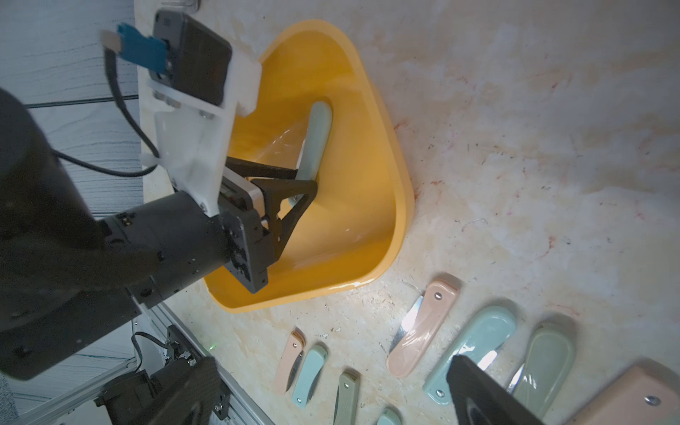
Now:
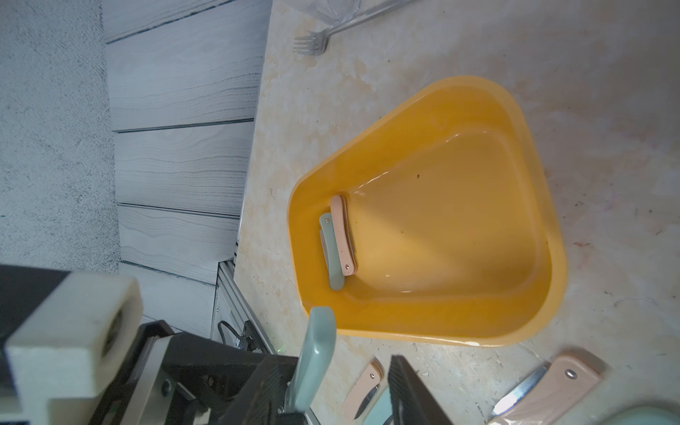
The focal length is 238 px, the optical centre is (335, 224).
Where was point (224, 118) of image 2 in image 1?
[96, 95]
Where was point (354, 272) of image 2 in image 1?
hidden
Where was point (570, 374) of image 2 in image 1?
[437, 296]
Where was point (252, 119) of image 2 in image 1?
[135, 96]
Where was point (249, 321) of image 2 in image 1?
[172, 325]
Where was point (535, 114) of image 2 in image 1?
[391, 66]
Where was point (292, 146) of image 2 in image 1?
hidden
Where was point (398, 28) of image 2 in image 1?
out of view
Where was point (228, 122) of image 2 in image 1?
[104, 100]
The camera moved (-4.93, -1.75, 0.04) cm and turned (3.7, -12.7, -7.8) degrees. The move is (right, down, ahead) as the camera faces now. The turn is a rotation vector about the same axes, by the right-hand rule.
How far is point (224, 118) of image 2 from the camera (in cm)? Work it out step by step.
Match in image 1: (96, 95)
Lens distortion: small, but non-square pixels can throw off triangulation
Depth ≈ 53.0 cm
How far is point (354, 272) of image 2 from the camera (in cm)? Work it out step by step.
Match in image 1: hidden, so can't triangulate
Depth ≈ 30.0 cm
